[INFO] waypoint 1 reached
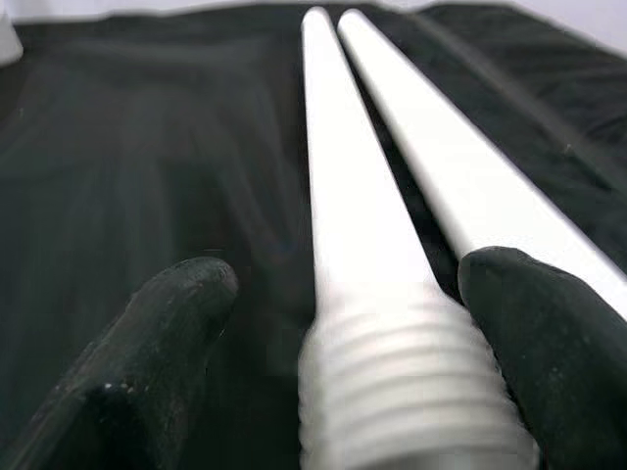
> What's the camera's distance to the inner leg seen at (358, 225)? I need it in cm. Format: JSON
{"answer_cm": 12.7}
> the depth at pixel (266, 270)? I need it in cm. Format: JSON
{"answer_cm": 15.8}
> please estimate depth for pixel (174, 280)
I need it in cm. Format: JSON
{"answer_cm": 7.7}
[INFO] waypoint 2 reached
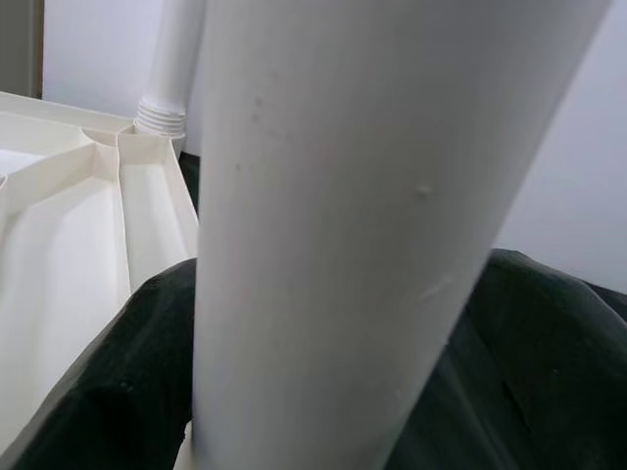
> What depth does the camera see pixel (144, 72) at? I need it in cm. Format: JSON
{"answer_cm": 42.3}
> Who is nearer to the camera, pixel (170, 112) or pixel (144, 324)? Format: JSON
{"answer": "pixel (144, 324)"}
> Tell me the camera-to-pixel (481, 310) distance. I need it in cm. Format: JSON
{"answer_cm": 8.0}
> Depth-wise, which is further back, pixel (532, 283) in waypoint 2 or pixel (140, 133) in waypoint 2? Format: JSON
{"answer": "pixel (140, 133) in waypoint 2"}
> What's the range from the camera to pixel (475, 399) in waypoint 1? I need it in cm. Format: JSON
{"answer_cm": 7.5}
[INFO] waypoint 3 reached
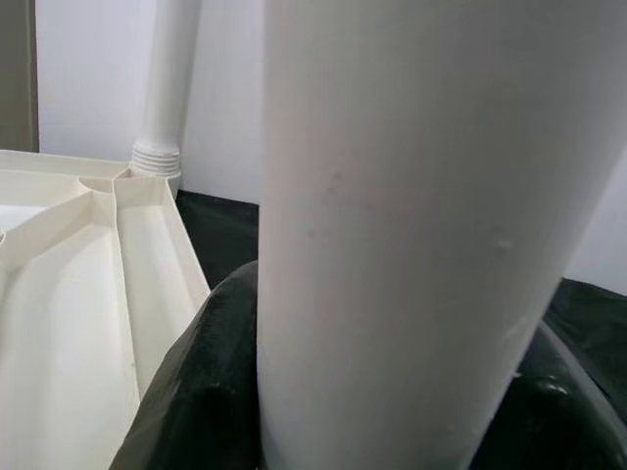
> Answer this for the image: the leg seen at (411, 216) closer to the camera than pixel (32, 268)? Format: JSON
{"answer": true}
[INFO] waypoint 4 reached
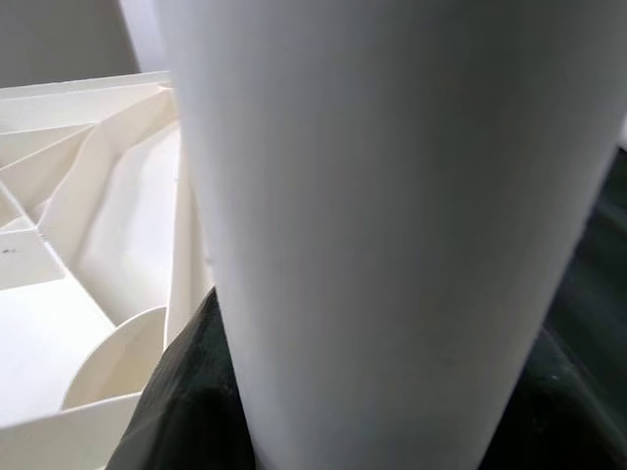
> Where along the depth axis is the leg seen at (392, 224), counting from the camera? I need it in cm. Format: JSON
{"answer_cm": 4.8}
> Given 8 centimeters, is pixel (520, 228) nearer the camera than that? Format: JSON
{"answer": true}
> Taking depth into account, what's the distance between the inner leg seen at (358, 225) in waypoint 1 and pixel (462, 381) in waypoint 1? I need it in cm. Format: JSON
{"answer_cm": 6.0}
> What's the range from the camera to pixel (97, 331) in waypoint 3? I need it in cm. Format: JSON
{"answer_cm": 27.3}
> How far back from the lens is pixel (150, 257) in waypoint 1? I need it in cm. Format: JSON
{"answer_cm": 17.0}
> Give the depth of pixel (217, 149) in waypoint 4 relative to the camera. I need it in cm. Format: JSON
{"answer_cm": 5.3}
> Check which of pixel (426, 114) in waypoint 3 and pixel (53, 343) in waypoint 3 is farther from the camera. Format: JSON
{"answer": "pixel (53, 343) in waypoint 3"}
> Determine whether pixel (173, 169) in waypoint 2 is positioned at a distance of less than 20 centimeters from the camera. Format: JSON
{"answer": false}
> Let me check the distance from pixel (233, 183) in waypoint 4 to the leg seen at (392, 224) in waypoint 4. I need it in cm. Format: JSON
{"answer_cm": 2.2}
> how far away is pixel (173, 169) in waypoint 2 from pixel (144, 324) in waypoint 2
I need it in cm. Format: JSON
{"answer_cm": 36.6}
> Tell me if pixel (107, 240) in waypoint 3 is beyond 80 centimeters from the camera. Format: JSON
{"answer": false}
